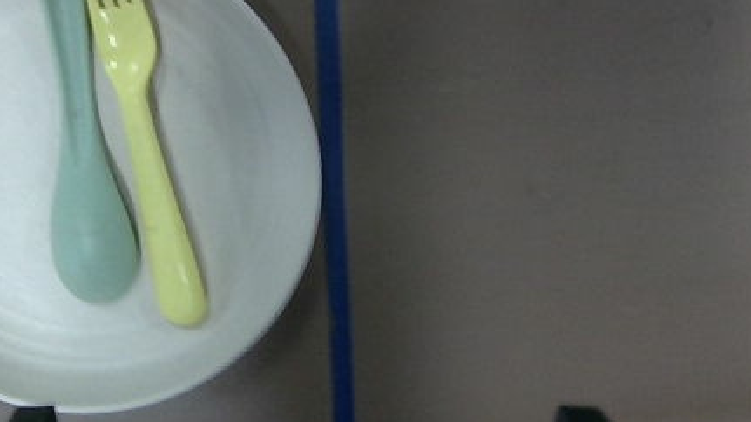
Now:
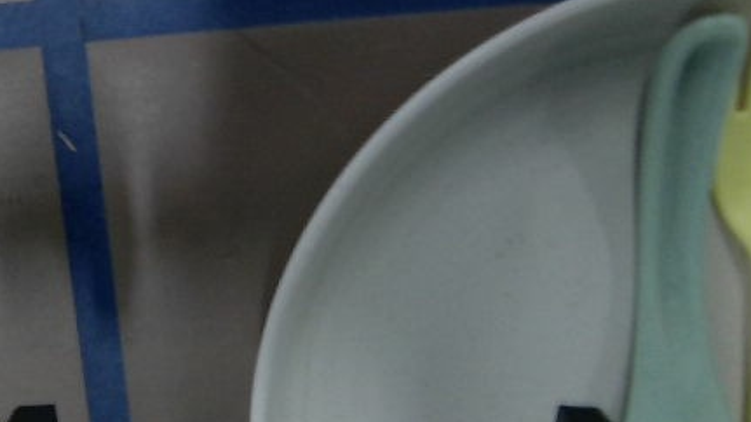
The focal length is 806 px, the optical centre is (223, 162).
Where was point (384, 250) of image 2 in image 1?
out of view
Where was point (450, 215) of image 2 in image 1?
out of view
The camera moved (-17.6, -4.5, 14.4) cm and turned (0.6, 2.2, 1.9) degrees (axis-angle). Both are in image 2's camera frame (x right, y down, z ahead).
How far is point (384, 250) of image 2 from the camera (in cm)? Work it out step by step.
In image 1: out of view, so can't triangulate
Depth by eye ≈ 18.2 cm
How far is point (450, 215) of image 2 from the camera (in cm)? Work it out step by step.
In image 1: out of view, so can't triangulate
Depth by eye ≈ 18.1 cm
